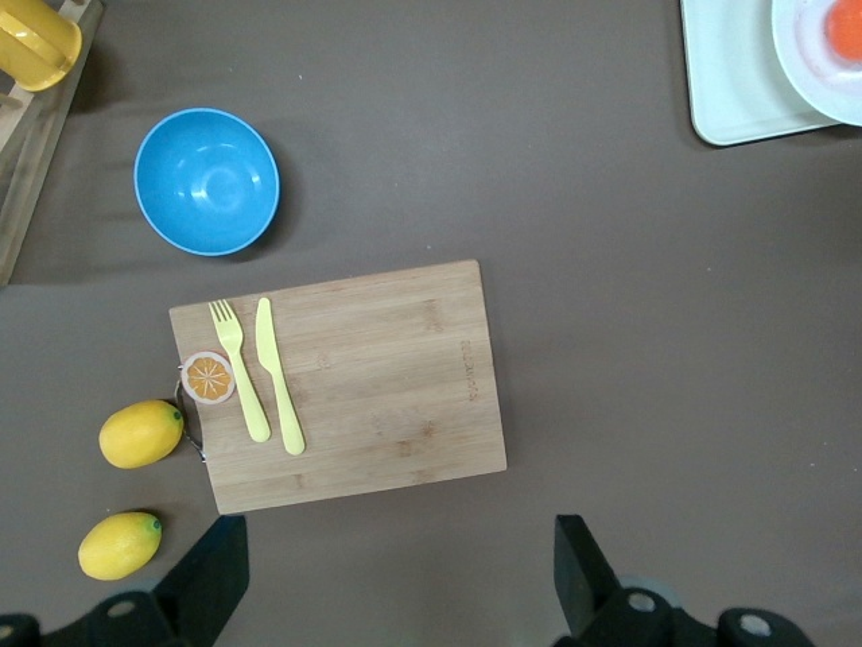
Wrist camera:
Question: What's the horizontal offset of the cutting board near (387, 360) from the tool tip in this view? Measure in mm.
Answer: Probably 42 mm to the left.

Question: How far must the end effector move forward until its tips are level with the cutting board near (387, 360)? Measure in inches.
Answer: Close to 15.6 in.

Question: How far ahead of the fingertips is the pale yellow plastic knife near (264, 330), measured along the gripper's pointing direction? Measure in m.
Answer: Looks like 0.388 m.

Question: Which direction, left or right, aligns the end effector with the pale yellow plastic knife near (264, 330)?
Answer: Left for the pale yellow plastic knife near (264, 330).

